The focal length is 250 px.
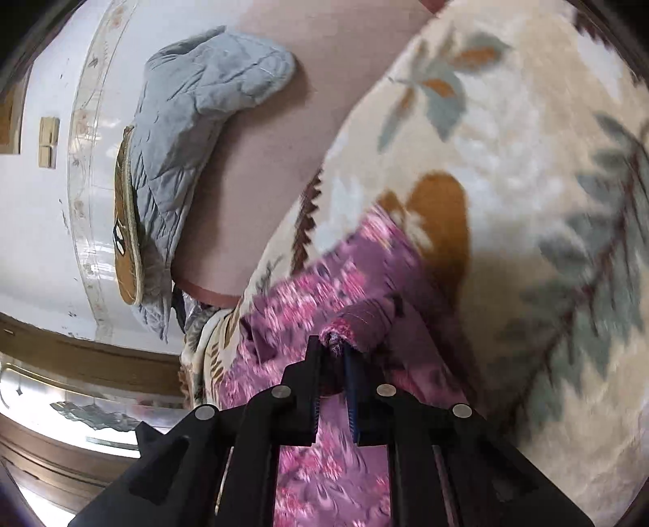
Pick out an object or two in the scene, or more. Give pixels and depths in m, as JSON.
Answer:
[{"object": "bare pink sheet", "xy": [264, 170], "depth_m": 0.303}]

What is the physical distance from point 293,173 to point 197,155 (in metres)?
0.13

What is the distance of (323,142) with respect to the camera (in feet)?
0.94

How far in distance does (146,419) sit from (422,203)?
1329 mm

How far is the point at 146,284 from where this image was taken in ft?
1.12

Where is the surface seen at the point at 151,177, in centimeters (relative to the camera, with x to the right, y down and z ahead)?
(-21.7, -12.0, 23.0)

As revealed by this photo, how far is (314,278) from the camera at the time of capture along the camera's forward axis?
8.22 inches

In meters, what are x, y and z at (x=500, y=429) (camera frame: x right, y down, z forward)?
(0.076, 0.068, 0.076)

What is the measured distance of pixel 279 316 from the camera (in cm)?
23.8

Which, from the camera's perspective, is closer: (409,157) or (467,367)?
(467,367)

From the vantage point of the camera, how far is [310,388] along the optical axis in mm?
84

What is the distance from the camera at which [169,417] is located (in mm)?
870

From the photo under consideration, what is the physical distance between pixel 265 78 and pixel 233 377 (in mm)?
400

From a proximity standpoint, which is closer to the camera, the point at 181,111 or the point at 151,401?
the point at 181,111

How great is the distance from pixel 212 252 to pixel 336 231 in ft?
0.89

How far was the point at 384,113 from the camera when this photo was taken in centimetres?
19.1

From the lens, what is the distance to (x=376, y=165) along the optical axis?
18.6 cm

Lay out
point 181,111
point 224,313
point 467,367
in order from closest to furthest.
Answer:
point 467,367, point 181,111, point 224,313
